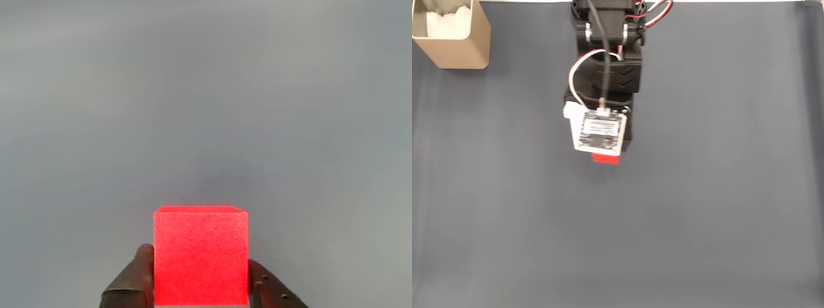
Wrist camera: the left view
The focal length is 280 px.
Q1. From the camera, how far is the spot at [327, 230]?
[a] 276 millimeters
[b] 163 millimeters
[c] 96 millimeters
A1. [b]

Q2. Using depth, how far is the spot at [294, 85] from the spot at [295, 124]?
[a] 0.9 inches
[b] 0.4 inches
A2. [a]

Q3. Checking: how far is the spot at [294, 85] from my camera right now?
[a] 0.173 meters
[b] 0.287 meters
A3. [a]

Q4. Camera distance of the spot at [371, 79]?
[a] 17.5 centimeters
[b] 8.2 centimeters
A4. [a]

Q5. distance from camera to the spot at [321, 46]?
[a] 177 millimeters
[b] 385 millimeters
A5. [a]

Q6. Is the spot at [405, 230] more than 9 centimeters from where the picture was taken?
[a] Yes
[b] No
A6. [a]

